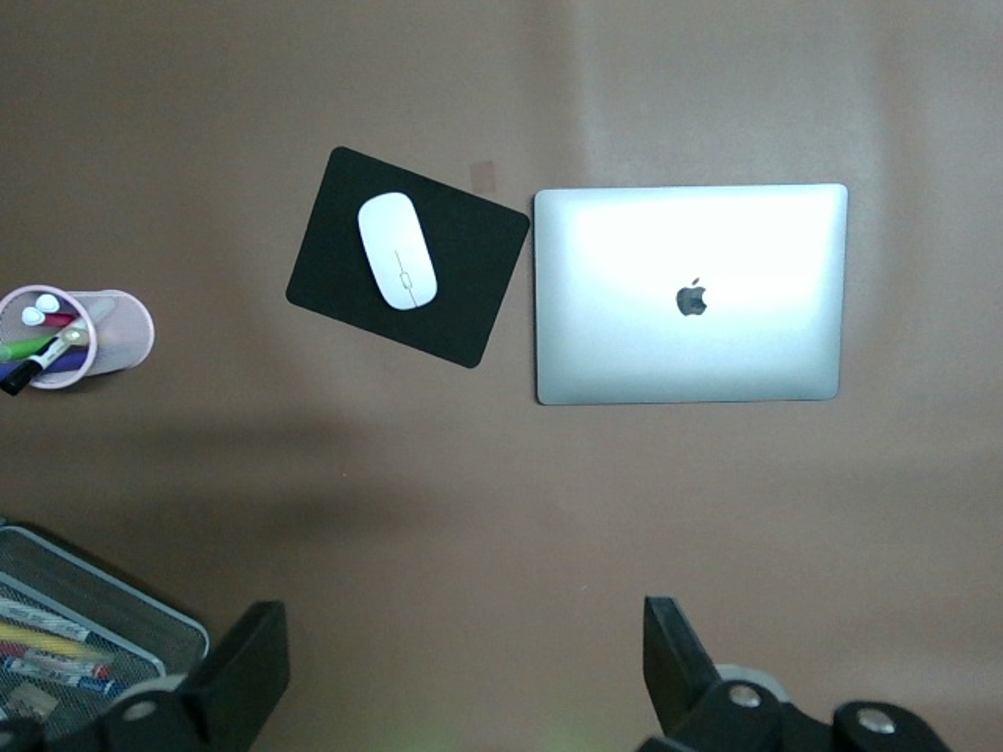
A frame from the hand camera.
<question>How long is it, the silver-grey laptop near (680,293)? Round it. Don't use digits.</question>
<answer>Twelve inches.</answer>
<question>Looking at the silver-grey laptop near (680,293), how wide is it? Round it. Don't use digits.</question>
<answer>Eight inches.</answer>
